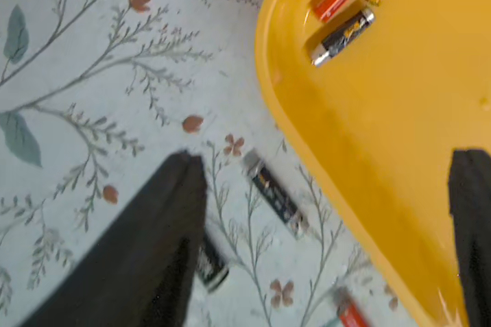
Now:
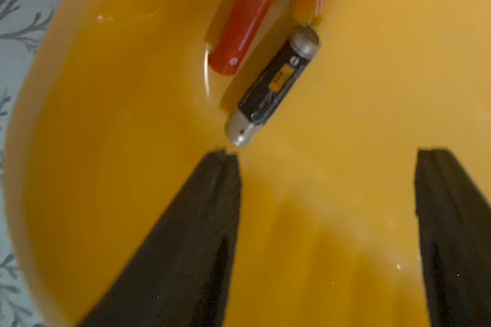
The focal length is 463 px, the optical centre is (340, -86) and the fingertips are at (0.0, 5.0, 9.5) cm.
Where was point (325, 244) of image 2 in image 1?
[347, 142]
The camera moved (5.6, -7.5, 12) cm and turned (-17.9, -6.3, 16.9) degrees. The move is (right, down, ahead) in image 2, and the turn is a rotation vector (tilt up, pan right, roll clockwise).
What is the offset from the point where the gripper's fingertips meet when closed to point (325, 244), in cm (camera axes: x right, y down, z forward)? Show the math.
Same point in image 1: (347, 142)
Lens distortion: small
Without the rotation = (347, 142) rotated by (17.9, 6.3, -16.9) degrees = (436, -32)
Shift in y = -32 - 244 = -276 px
Pixels from centre = -32 - (-86) = 54 px
Depth = (focal length × move down - pixels from centre × move ahead) / shift = (463 × (-7.5) - 54 × 12) / (-276) = (-3472.5 - 648) / (-276) = -4120.5 / (-276) = 14.9 cm
Right of the camera ≈ -0.5 cm
Down from the camera ≈ 10.0 cm
Offset = (right, down, depth) - fingertips = (-0.5, 10.0, 14.9) - (0.0, 5.0, 9.5) = (-0.5, 5.0, 5.4) cm
Is that point where the fingertips would close? no
